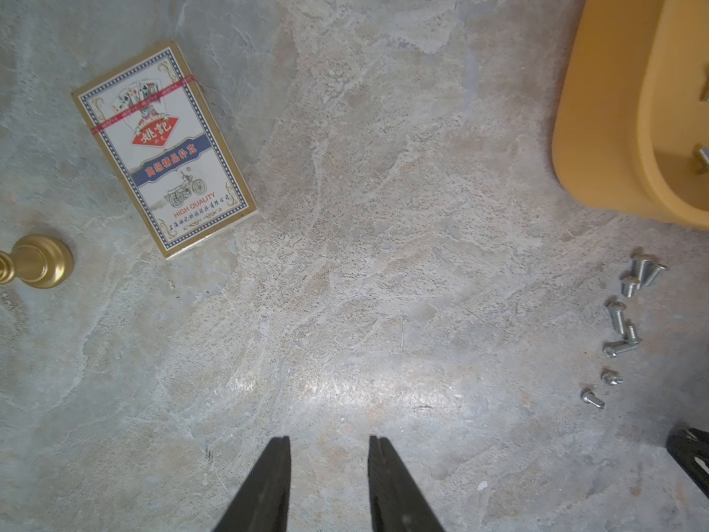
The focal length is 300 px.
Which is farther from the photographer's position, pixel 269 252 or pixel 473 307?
pixel 473 307

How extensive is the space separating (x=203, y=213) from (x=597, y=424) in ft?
1.024

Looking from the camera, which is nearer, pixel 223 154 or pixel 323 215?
pixel 223 154

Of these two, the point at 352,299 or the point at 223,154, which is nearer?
the point at 223,154

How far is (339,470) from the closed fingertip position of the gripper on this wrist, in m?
0.144

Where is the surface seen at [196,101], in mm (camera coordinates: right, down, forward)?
(-81, -78, 149)

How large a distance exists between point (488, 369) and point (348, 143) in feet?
0.569

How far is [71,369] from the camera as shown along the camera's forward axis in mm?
172

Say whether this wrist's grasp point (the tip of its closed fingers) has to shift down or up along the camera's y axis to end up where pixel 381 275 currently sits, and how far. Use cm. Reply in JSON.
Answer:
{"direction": "up", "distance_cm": 4.7}

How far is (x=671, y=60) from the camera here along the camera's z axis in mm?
201

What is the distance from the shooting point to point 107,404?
178mm

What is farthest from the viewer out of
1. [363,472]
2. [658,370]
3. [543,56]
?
[658,370]

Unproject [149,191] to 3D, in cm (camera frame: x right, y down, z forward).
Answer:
(-10.8, -3.7, 15.0)

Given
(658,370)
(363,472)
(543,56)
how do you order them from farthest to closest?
1. (658,370)
2. (363,472)
3. (543,56)

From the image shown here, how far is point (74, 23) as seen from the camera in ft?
0.492

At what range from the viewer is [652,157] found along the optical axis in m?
0.142

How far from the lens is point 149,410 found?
7.20 inches

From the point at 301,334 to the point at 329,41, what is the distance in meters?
0.164

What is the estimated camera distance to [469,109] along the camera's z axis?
0.189 m

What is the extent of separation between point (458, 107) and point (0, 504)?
381 millimetres

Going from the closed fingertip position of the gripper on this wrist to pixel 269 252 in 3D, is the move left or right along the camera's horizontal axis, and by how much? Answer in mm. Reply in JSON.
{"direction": "left", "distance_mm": 47}

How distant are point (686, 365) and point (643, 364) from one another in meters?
0.036

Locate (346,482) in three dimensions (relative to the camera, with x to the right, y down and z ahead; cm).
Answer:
(-0.7, 14.7, 21.2)

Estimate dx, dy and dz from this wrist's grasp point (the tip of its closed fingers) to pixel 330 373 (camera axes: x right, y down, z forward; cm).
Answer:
(-1.0, 1.5, 10.6)

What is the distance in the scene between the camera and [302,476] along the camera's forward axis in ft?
0.676

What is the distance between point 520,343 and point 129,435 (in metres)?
0.273

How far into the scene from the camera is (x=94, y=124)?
142 millimetres
